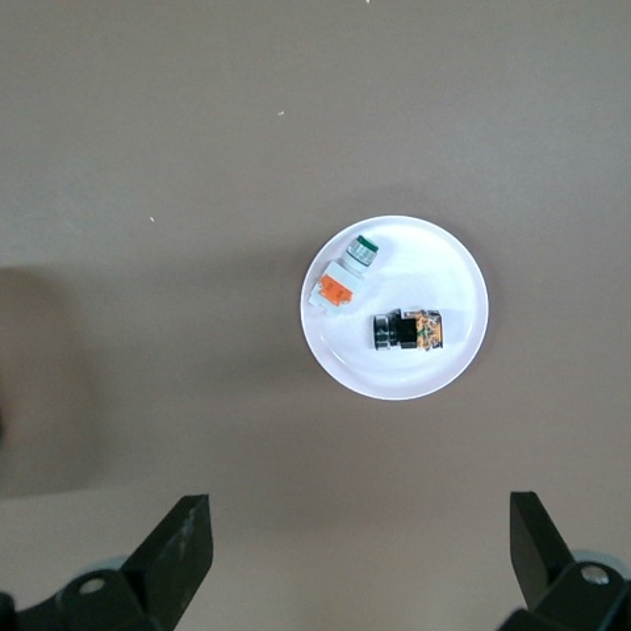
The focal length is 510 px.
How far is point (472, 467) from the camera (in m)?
0.553
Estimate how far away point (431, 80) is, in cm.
47.3
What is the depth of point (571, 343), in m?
0.521
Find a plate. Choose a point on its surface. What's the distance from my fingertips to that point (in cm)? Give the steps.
Where the fingertips would meet: pixel (359, 502), depth: about 16.4 cm
Plate: pixel (423, 268), depth: about 50.9 cm
Ahead = object depth - fingertip depth = 50.9 - 16.4 = 34.5 cm
Right of the fingertips: about 4.1 cm
Down from the fingertips: about -10.8 cm
Distance = sqrt(ahead^2 + right^2 + down^2) = sqrt(34.5^2 + 4.1^2 + (-10.8)^2) = 36.4 cm
